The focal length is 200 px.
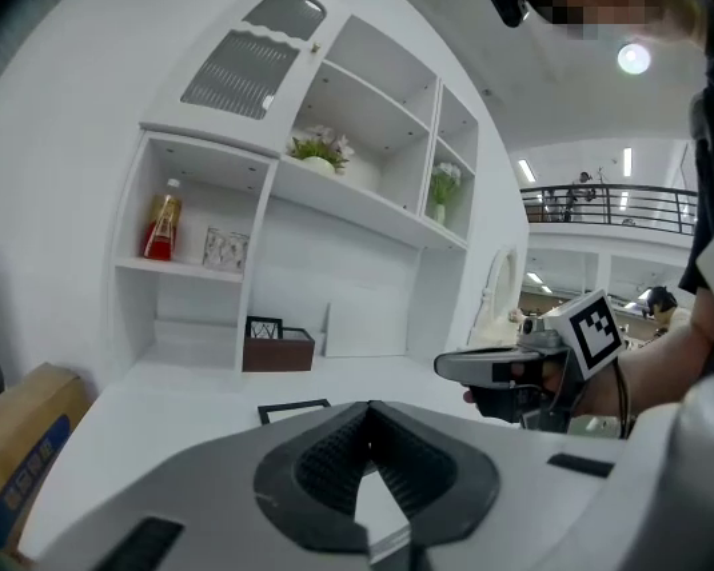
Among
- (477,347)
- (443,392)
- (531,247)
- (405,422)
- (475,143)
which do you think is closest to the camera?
(405,422)

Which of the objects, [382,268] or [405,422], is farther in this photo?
[382,268]

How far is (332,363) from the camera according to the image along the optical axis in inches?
25.77

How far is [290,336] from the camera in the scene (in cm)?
63.0

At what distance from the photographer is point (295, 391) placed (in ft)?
1.459

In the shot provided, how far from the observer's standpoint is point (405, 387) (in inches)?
22.78

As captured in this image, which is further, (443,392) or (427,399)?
(443,392)

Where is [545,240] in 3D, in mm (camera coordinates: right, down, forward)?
(3412, -877, 2837)

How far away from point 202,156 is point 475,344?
1630 millimetres

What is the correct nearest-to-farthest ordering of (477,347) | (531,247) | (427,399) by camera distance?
1. (427,399)
2. (477,347)
3. (531,247)

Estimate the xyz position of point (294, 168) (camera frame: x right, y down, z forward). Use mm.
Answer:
(-136, -255, 400)

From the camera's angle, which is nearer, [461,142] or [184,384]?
[184,384]

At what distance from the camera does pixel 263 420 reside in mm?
301

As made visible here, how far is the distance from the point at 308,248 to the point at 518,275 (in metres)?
2.034

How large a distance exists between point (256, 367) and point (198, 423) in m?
0.229

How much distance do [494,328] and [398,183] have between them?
51.33 inches

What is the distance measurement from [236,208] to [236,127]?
27.2 centimetres

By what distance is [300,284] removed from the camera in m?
0.671

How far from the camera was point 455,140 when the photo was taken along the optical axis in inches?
31.01

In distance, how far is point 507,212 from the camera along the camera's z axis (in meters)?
1.412

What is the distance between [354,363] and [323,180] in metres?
0.585

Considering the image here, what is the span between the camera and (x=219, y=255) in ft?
1.150

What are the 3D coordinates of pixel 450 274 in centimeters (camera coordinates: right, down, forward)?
(37.5, -4.9, 76.6)
